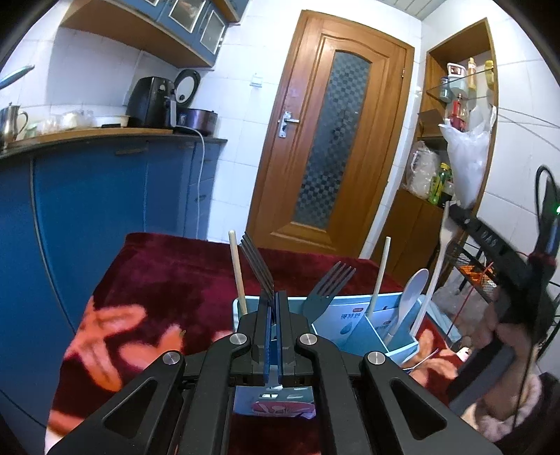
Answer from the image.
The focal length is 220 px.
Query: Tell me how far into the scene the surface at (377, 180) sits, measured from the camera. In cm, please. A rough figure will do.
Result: 131 cm
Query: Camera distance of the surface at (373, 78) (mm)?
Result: 1030 mm
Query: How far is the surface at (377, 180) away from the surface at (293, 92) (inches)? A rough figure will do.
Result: 32 in
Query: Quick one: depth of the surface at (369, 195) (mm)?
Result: 1359 mm
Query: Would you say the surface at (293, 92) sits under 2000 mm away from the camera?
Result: yes
